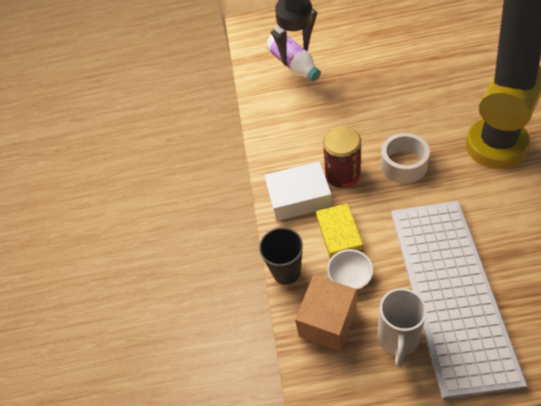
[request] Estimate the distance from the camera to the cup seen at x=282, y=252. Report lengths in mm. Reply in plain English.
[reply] The distance between the lens and the cup seen at x=282, y=252 is 1012 mm.
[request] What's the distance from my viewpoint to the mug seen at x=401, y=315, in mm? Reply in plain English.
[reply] The distance from the camera to the mug seen at x=401, y=315 is 928 mm.
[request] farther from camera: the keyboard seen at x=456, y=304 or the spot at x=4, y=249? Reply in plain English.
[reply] Of the keyboard seen at x=456, y=304 and the spot at x=4, y=249, the one farther from the camera is the spot at x=4, y=249.
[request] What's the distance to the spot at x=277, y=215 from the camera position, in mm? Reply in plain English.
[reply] The distance between the camera and the spot at x=277, y=215 comes out to 1071 mm.
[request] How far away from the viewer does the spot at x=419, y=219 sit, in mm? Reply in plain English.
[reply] The estimated depth of the spot at x=419, y=219 from the camera is 1031 mm.
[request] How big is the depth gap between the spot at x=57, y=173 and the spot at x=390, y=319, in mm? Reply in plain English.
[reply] In this image, the spot at x=57, y=173 is behind the spot at x=390, y=319 by roughly 1318 mm.
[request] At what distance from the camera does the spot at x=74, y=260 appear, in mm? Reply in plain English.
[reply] The z-distance from the camera to the spot at x=74, y=260 is 1992 mm.
